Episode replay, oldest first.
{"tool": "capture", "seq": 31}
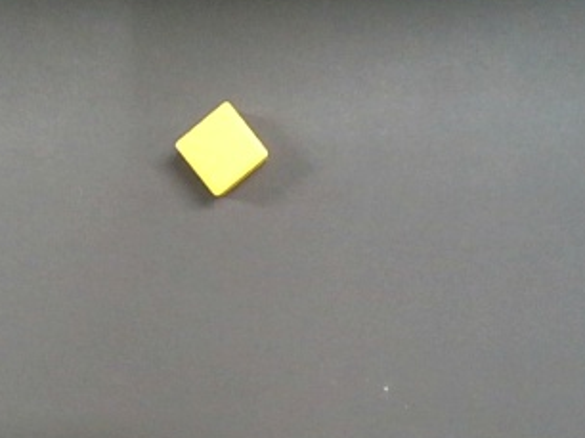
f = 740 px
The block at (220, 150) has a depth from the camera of 54.4 centimetres.
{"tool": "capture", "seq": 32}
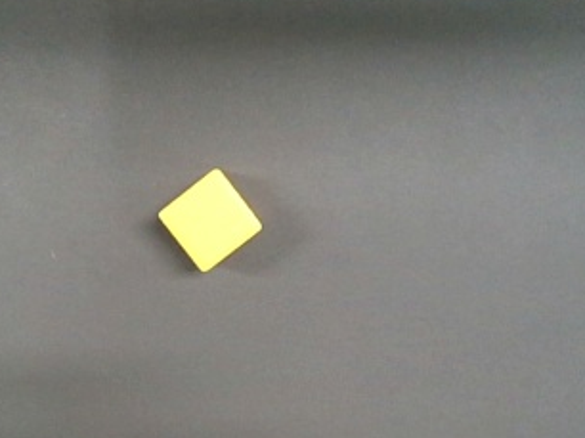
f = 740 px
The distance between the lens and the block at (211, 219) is 49.0 centimetres.
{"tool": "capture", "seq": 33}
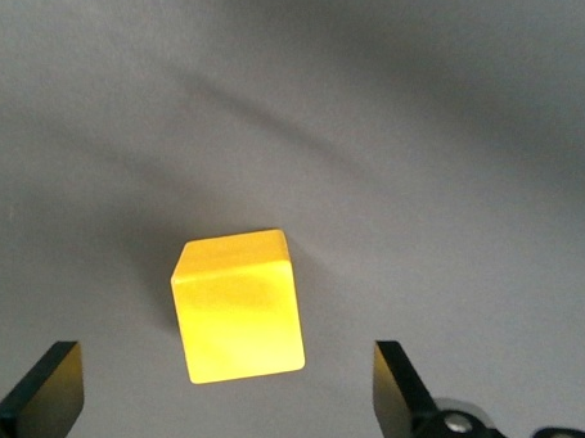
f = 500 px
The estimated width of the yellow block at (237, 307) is 5.0 centimetres.
